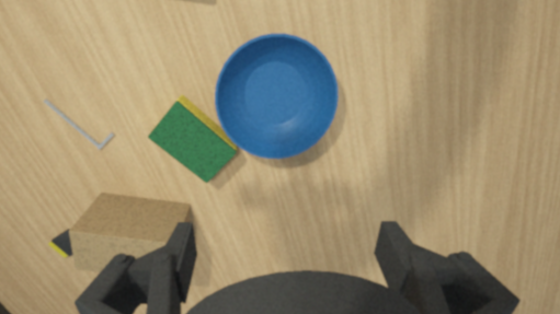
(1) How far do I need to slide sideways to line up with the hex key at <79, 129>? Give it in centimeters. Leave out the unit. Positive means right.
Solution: -23.8
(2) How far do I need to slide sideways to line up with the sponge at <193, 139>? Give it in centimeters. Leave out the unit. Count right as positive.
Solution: -9.0
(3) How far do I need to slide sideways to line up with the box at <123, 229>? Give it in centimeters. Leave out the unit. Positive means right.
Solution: -17.8
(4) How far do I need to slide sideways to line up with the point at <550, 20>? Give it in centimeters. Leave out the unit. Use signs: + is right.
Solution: +29.8
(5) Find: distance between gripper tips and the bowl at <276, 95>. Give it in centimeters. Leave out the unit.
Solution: 28.9
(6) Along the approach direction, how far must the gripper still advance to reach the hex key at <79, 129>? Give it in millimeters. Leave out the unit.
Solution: 286
